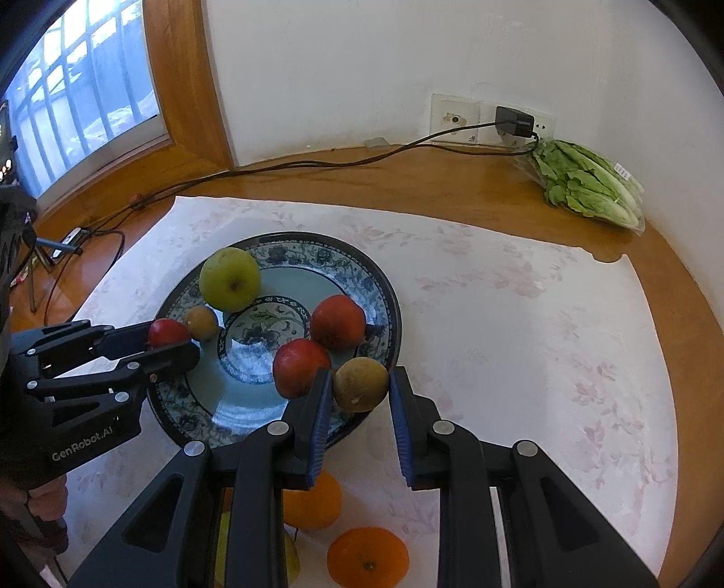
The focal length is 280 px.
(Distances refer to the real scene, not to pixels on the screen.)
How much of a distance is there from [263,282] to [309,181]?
0.641 feet

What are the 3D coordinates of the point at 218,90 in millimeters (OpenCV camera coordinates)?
(-217, -322, 281)

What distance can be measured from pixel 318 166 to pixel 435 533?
41.3 cm

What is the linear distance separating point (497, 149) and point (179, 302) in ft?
1.729

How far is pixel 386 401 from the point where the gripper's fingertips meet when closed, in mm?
28

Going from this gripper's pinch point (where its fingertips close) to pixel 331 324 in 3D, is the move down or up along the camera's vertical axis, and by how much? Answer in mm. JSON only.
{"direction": "up", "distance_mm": 27}

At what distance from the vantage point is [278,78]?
0.294 m

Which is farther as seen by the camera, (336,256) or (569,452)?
(336,256)

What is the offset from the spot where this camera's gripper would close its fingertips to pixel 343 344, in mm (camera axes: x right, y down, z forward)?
(-12, -15, 21)

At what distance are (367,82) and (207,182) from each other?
0.982 feet

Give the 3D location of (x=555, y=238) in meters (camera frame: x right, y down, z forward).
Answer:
(0.209, -0.074, 0.247)

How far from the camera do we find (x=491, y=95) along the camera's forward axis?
33.6 centimetres

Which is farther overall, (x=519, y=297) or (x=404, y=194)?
(x=404, y=194)

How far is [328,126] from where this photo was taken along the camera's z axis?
37.3 centimetres

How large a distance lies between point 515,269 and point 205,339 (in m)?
0.241

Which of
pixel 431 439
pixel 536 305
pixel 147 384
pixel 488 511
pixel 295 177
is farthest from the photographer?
pixel 295 177

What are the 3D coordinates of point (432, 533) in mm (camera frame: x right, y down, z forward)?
(34, 113, 101)

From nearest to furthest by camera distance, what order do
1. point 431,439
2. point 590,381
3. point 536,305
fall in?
point 431,439 < point 590,381 < point 536,305

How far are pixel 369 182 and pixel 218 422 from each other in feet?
0.991

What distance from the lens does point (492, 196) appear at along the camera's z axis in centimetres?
29.7

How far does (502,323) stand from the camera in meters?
0.176

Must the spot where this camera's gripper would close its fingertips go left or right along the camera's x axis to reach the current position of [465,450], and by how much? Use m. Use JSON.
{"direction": "right", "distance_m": 0.027}

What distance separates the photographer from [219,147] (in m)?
0.347

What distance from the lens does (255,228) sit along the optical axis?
0.858ft

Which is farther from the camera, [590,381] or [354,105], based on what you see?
[354,105]

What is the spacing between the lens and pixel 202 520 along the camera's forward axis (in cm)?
4.5

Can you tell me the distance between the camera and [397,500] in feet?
0.375
